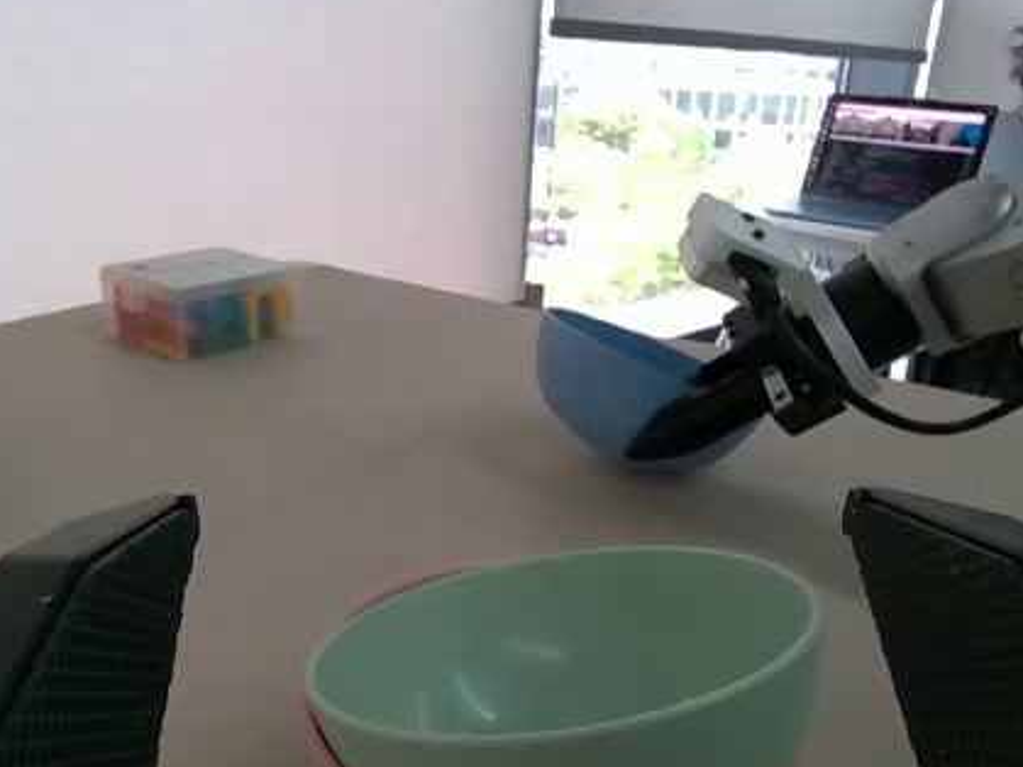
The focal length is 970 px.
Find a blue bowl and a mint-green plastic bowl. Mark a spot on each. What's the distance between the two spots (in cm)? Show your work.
Blue bowl: at (606, 377), depth ≈ 48.0 cm
Mint-green plastic bowl: at (645, 719), depth ≈ 18.9 cm
Difference in the image plane ≈ 9.7 cm
Depth difference = 48.0 − 18.9 = 29.1 cm
Total distance = √(difference in the image plane² + depth difference²) = √(9.7² + 29.1²) = 30.7 cm
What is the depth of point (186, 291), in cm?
69.6
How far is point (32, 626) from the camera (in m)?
0.068
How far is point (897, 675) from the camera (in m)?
0.094
